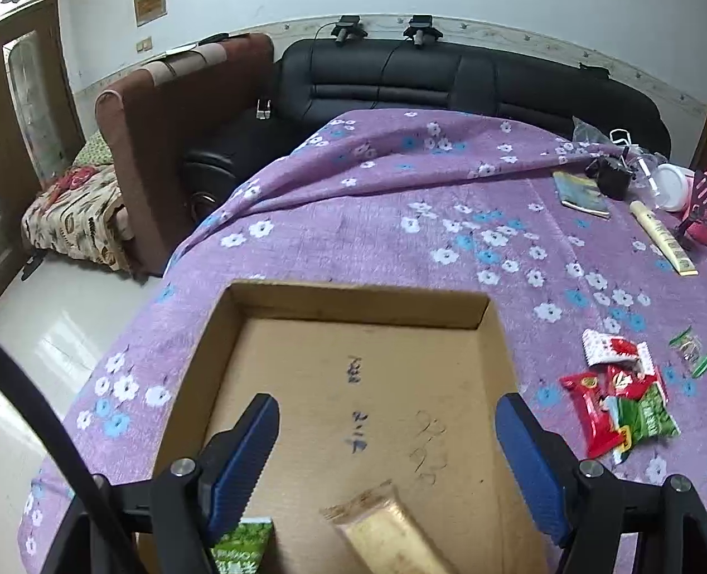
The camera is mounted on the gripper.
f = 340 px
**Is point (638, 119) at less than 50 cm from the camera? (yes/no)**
No

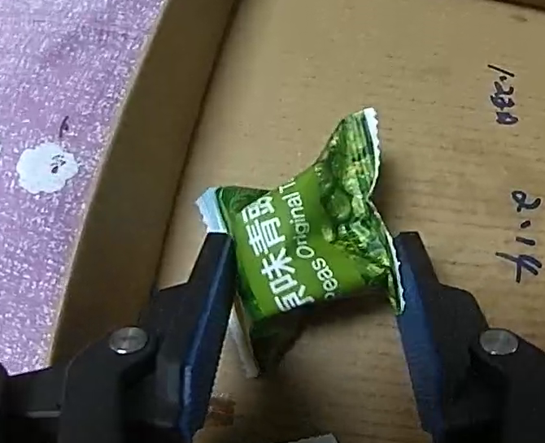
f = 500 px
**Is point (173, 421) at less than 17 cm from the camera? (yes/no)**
Yes

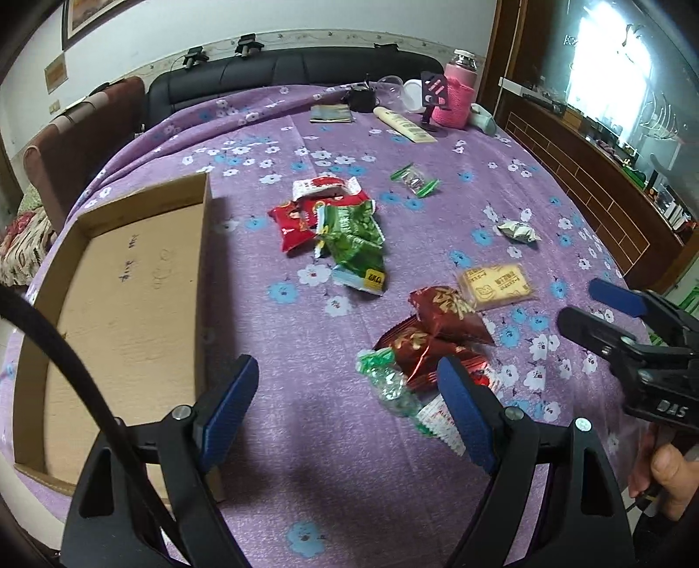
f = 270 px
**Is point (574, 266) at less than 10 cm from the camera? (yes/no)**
No

